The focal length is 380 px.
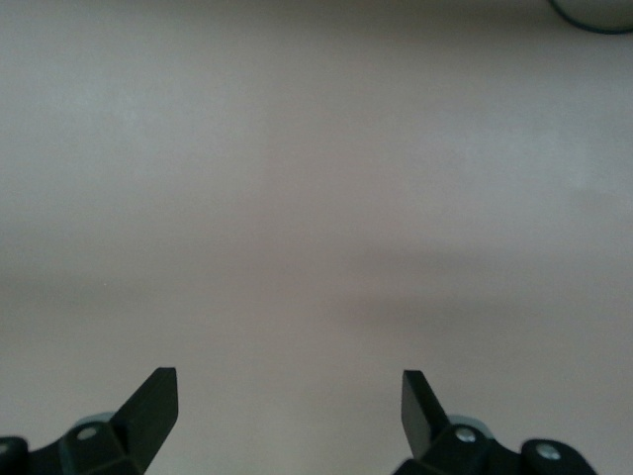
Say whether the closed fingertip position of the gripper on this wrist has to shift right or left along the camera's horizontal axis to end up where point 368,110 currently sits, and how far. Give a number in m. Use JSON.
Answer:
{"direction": "right", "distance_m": 0.081}

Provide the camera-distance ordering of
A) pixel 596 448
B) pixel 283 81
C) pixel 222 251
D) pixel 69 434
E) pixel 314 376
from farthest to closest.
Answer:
pixel 596 448, pixel 314 376, pixel 222 251, pixel 283 81, pixel 69 434

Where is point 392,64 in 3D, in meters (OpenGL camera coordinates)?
(0.103, 0.246, -0.537)

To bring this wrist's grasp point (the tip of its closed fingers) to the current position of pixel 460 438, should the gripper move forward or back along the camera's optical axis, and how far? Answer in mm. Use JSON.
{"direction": "back", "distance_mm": 62}

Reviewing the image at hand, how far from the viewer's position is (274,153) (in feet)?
1.800

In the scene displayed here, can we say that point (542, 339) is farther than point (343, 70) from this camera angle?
Yes

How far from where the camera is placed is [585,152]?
0.574 metres

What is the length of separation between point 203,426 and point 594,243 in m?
0.691

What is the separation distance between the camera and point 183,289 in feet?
1.887

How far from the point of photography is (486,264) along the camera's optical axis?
595mm

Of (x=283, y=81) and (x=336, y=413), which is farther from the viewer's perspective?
(x=336, y=413)

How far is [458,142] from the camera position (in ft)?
1.839

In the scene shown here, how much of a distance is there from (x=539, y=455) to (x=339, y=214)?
48.4 centimetres

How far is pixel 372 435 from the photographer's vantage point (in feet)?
2.083

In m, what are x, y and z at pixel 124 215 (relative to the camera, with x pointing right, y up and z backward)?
(-0.282, 0.034, -0.552)

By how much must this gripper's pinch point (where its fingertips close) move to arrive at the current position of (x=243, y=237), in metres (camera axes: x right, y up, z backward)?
(-0.100, 0.061, -0.403)

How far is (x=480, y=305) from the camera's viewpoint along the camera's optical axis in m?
0.606

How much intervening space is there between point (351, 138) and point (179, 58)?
260 mm

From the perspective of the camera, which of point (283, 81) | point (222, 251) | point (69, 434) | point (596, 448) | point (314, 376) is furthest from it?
point (596, 448)

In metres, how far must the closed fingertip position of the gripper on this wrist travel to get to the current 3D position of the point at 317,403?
0.501

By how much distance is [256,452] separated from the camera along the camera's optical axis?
629mm

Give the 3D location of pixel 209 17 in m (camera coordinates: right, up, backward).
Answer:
(-0.148, 0.300, -0.513)

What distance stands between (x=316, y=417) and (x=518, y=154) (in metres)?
0.519

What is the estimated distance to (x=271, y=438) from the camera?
62.6 centimetres

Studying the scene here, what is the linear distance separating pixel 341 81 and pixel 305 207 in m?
0.185

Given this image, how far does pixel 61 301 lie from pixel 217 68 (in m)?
0.411
